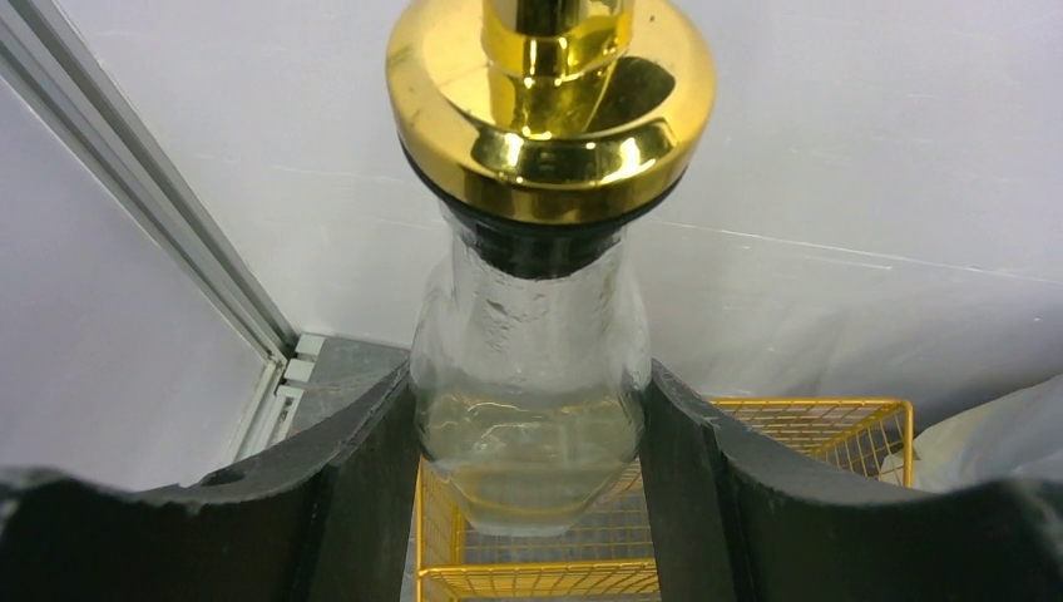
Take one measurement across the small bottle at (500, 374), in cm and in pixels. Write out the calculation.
Actual size ≈ 5.4 cm
Edge pixels: (412, 364), (642, 392)
Size in pixels = √((642 − 412)² + (392 − 364)²) = 232 px
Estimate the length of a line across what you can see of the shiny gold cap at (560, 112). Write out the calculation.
Actual size ≈ 4.2 cm
Edge pixels: (395, 112), (708, 112)
Size in pixels = 708 − 395 = 313 px
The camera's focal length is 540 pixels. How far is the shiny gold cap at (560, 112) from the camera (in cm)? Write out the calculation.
Depth = focal length × actual size / size in pixels = 540 × 4.2 / 313 = 7.2 cm
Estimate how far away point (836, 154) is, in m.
0.28
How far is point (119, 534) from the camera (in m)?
0.04
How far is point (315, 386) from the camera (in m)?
0.52
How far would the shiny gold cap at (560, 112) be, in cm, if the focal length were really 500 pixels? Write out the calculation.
Depth = focal length × actual size / size in pixels = 500 × 4.2 / 313 = 6.7 cm
